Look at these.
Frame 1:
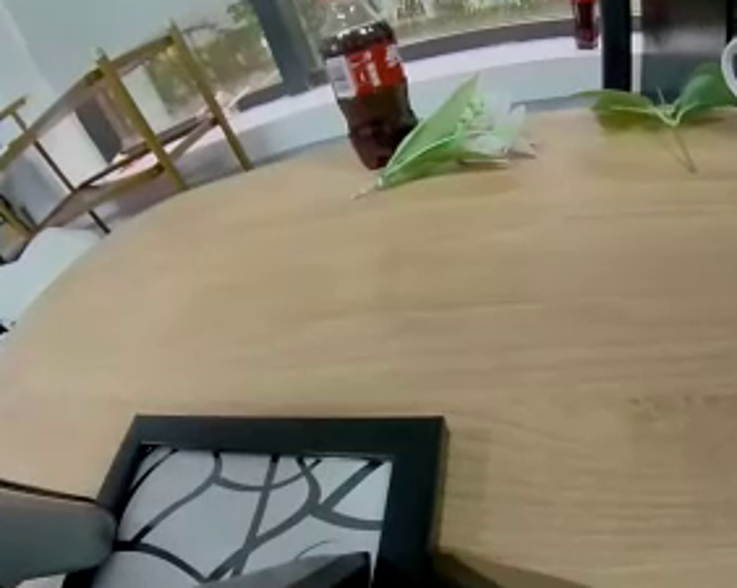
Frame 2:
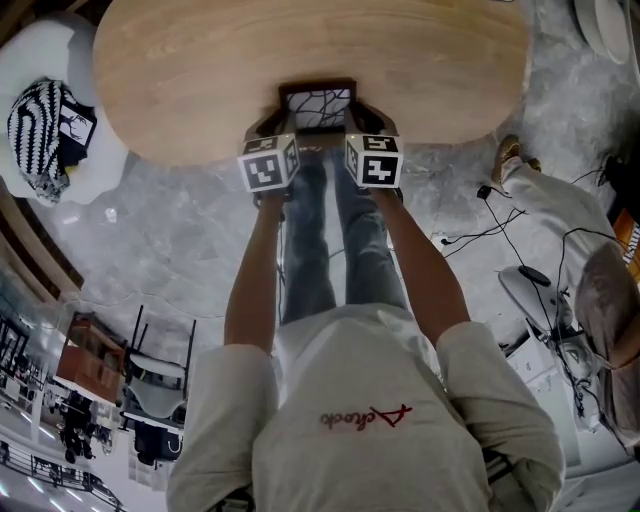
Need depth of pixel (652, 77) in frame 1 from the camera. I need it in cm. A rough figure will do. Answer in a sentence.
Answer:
Relative to the camera, pixel (652, 77) in frame 1 sits at a depth of 68 cm.
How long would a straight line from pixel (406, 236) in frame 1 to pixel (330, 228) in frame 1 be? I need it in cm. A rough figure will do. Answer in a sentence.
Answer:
Measured point to point, pixel (406, 236) in frame 1 and pixel (330, 228) in frame 1 are 6 cm apart.
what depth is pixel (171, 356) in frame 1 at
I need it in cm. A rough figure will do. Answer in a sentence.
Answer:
Measured from the camera, pixel (171, 356) in frame 1 is 23 cm away.
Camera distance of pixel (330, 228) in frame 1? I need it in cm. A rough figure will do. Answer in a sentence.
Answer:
The z-distance from the camera to pixel (330, 228) in frame 1 is 28 cm.
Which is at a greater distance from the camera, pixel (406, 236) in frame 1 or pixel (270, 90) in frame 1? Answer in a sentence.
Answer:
Checking pixel (406, 236) in frame 1 against pixel (270, 90) in frame 1, the farther from the camera turns out to be pixel (270, 90) in frame 1.
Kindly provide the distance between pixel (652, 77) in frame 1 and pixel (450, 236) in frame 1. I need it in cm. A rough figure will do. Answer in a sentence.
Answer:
The distance from pixel (652, 77) in frame 1 to pixel (450, 236) in frame 1 is 83 cm.
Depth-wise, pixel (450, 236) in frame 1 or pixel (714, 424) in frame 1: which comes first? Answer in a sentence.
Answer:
When pixel (450, 236) in frame 1 and pixel (714, 424) in frame 1 are compared by distance to the camera, the closer is pixel (714, 424) in frame 1.
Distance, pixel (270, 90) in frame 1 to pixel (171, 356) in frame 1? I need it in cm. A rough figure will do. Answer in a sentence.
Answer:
A string stretched from pixel (270, 90) in frame 1 to pixel (171, 356) in frame 1 would measure 122 cm.
